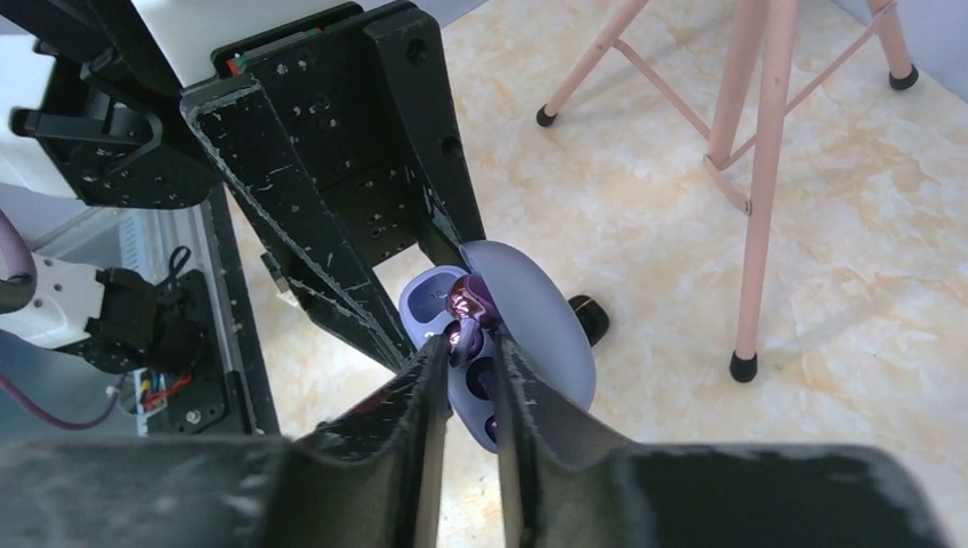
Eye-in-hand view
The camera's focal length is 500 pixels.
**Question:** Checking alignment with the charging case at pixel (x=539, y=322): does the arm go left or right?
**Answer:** Right!

